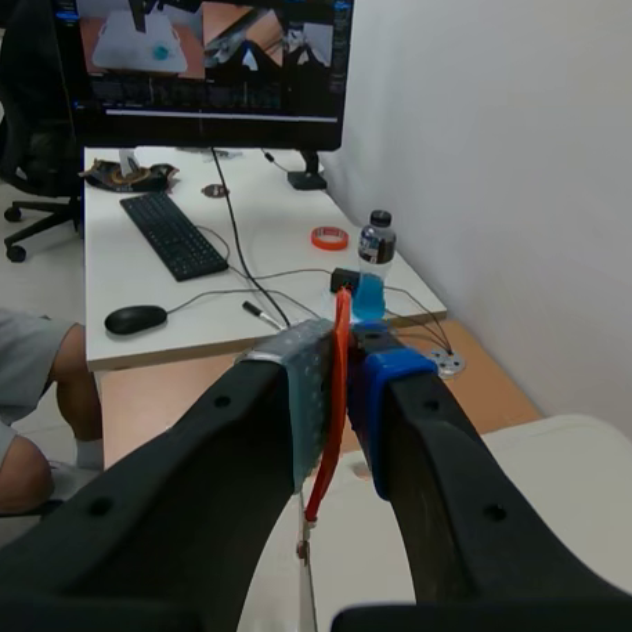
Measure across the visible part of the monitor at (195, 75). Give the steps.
Actual size ≈ 59.3 cm
Opposite edges: (64, 75), (346, 75)
Apparent size = 346 - 64 = 282 px
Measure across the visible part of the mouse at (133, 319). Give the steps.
Actual size ≈ 9.6 cm
Opposite edges: (107, 328), (162, 310)
Apparent size = sqrt((162 - 107)^2 + (328 - 310)^2) = 58 px
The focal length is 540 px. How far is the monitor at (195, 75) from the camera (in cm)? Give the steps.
Depth = focal length * actual size / apparent size = 540 * 59.3 / 282 = 113.6 cm
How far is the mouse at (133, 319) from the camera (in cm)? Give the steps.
Depth = focal length * actual size / apparent size = 540 * 9.6 / 58 = 89.4 cm
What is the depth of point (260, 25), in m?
1.150
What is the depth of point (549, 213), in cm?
86.3
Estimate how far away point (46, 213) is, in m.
2.545
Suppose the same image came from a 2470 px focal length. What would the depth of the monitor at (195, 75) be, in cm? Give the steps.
Depth = focal length * actual size / apparent size = 2470 * 59.3 / 282 = 519.4 cm
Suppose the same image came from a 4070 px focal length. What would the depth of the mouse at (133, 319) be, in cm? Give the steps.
Depth = focal length * actual size / apparent size = 4070 * 9.6 / 58 = 673.7 cm
